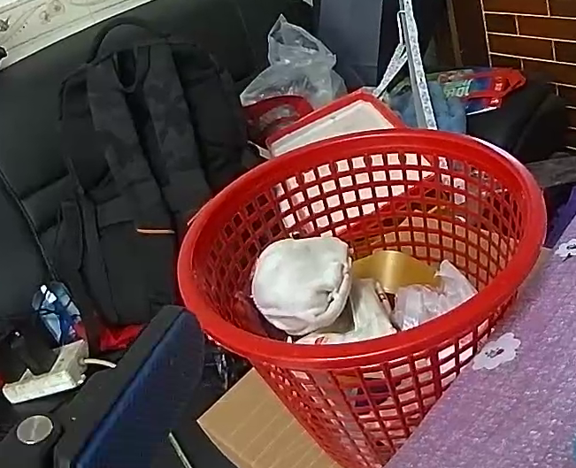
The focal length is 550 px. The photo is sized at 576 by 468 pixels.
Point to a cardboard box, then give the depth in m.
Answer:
(282,459), 0.393 m

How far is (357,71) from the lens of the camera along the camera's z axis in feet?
3.785

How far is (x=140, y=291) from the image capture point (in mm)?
861

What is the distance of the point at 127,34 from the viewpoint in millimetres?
840

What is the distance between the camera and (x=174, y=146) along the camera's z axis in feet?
2.705

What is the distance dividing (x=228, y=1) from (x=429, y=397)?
1173 mm

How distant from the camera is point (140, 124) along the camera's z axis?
33.06 inches

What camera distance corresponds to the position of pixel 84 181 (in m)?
0.895

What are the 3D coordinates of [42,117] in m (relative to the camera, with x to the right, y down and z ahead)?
(-0.501, -0.206, 0.989)

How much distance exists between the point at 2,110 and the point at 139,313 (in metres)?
0.486

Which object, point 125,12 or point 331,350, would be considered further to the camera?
point 125,12

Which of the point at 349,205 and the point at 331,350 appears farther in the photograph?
the point at 349,205

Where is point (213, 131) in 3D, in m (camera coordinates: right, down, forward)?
(-0.121, -0.158, 0.850)

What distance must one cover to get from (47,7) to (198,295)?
1.149 m

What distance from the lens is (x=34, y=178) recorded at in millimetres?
972

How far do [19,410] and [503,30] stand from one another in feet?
4.172

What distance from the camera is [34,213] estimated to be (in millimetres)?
966

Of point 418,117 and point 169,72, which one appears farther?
point 418,117
